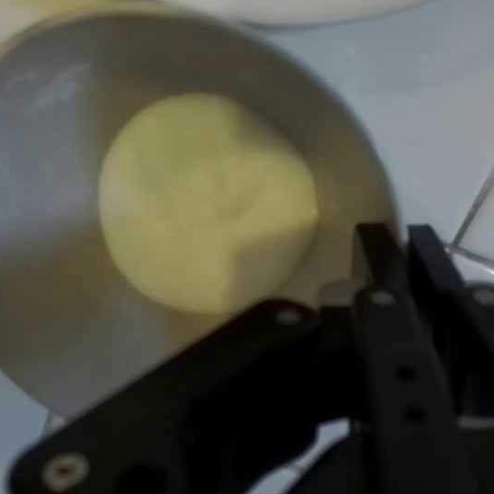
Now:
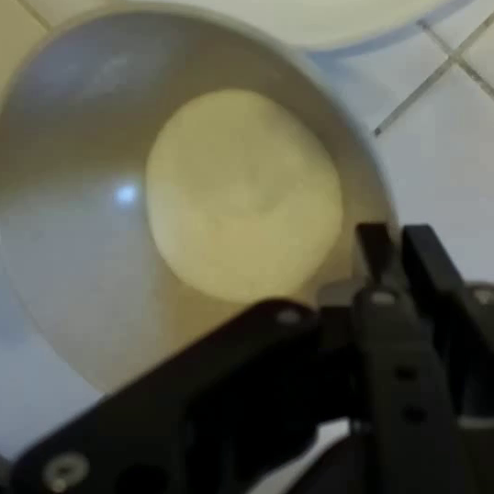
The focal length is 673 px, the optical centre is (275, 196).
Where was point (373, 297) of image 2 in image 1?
on the gripper
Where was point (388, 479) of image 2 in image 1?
on the gripper
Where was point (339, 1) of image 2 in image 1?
out of view
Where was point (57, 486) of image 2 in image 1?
on the gripper
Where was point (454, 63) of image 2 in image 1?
out of view
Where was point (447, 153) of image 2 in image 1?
out of view
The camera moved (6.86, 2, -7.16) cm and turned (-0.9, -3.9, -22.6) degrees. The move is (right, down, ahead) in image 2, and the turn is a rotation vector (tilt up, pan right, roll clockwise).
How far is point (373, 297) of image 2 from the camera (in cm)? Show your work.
In image 1: it moves with the camera, so can't triangulate
Depth by eye: about 12.8 cm
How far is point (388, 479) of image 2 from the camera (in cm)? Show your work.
In image 1: it moves with the camera, so can't triangulate
Depth by eye: about 7.5 cm
